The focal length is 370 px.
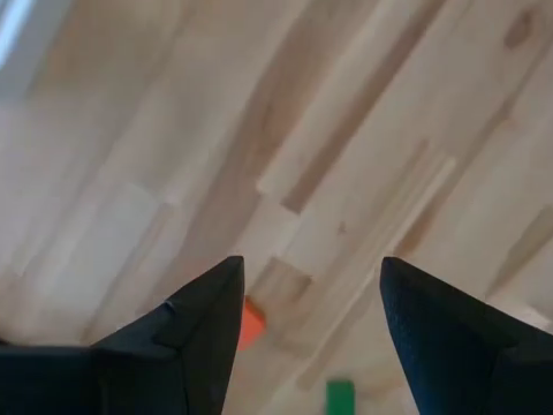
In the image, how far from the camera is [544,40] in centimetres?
30.1

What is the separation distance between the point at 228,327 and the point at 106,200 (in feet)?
0.799

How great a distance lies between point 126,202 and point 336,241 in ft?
0.573

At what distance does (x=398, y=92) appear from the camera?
0.298 meters

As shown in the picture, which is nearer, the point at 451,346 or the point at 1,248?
the point at 451,346

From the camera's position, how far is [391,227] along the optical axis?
0.321 metres

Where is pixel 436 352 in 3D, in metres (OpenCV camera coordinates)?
(0.033, 0.030, 0.076)

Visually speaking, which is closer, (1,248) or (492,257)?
(1,248)

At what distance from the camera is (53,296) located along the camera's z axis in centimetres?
30.4

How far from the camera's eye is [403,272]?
0.305 feet

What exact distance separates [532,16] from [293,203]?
0.808 feet

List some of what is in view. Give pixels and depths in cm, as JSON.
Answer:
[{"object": "red block", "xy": [250, 326], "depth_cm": 31.3}]

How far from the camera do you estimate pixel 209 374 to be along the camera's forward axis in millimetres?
70

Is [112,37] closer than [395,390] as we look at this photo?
Yes

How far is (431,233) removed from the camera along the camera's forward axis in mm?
325

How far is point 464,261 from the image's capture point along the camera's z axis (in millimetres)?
334

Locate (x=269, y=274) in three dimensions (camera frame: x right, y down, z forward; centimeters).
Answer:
(-0.6, 5.8, 31.9)

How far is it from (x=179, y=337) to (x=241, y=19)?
10.59 inches
